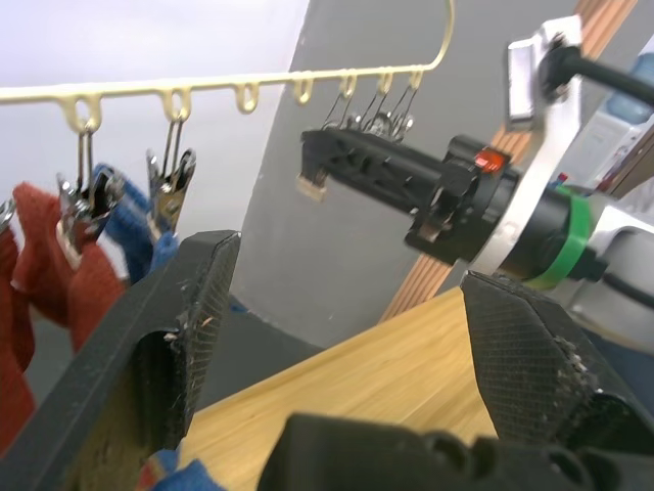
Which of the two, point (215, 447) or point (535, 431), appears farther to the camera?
point (215, 447)

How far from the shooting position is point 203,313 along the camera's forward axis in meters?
0.071

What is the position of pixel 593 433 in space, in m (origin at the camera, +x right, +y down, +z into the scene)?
(0.043, 0.030, 0.064)

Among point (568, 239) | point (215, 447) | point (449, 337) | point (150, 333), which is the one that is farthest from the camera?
point (449, 337)

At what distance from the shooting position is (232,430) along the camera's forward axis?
36.2cm

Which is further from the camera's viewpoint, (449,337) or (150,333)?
(449,337)

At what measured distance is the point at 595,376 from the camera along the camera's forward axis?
0.064 metres

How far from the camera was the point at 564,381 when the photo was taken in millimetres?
66

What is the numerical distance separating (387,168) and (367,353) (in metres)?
0.343

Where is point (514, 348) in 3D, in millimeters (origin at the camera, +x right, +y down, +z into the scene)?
(38, 21, 81)

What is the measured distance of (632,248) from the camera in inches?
6.95

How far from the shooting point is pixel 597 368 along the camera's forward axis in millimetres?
65

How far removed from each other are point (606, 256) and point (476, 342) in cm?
12.3

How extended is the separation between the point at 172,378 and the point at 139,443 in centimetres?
1.3

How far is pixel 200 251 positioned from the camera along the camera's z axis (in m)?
0.081

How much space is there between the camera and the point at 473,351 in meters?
0.100

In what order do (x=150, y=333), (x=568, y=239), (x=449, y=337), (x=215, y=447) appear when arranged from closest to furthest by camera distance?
1. (x=150, y=333)
2. (x=568, y=239)
3. (x=215, y=447)
4. (x=449, y=337)

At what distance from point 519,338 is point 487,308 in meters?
0.015

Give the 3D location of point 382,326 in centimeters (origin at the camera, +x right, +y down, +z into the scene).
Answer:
(7.3, 10.6, 52.4)

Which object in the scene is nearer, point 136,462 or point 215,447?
point 136,462

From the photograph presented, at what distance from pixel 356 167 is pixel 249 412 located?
0.960 feet

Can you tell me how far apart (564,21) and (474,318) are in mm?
136

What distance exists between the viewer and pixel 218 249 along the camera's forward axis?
3.28 inches
